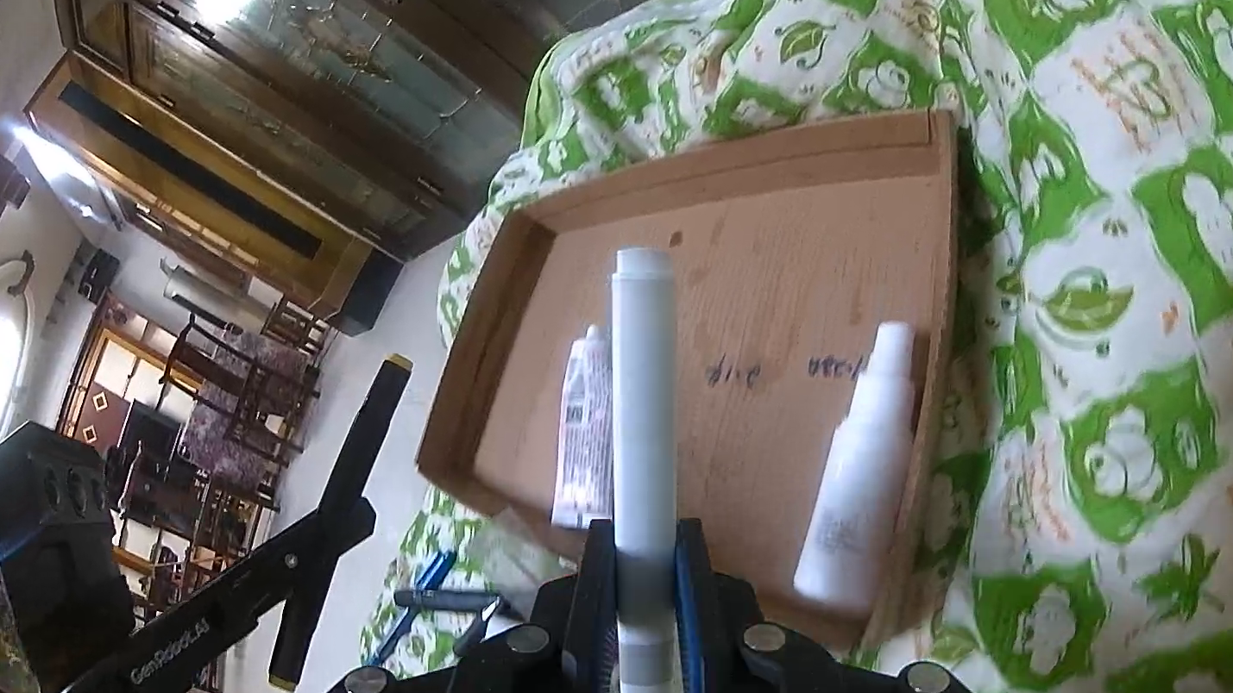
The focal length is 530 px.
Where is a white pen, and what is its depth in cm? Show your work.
Position in the image: (643, 402)
Opposite edges: (613, 506), (675, 505)
Span in the image = √((675 - 613)² + (506 - 505)²) = 62 px
True span ≈ 1.3 cm
Depth = focal length × true span / span in the image = 530 × 1.3 / 62 = 11.1 cm
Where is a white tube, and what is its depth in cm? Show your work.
Position in the image: (585, 420)
Opposite edges: (582, 337), (582, 527)
Span in the image = 527 - 337 = 190 px
True span ≈ 9.8 cm
Depth = focal length × true span / span in the image = 530 × 9.8 / 190 = 27.3 cm
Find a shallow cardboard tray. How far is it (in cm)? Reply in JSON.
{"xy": [733, 160], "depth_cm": 25.2}
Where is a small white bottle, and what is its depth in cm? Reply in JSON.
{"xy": [863, 452], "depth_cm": 16.2}
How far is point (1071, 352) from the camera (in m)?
0.098
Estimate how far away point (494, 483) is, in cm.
32.9
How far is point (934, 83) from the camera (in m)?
0.170
